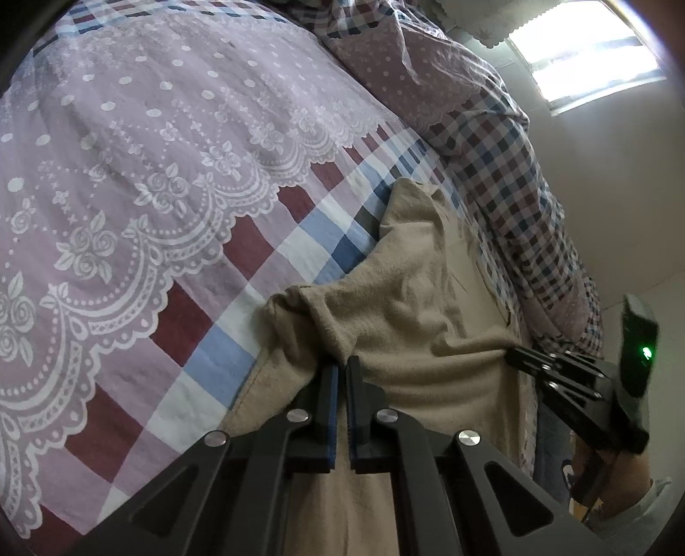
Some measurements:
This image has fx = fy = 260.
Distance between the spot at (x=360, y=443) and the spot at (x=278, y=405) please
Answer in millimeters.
39 mm
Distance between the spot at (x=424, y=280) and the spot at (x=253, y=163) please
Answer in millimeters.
131 mm
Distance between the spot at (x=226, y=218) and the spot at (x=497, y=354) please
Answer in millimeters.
228 mm
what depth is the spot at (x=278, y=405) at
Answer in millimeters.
93 mm
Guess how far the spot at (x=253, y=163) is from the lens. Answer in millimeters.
127 mm
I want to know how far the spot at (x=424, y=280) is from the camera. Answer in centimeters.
17.3 cm
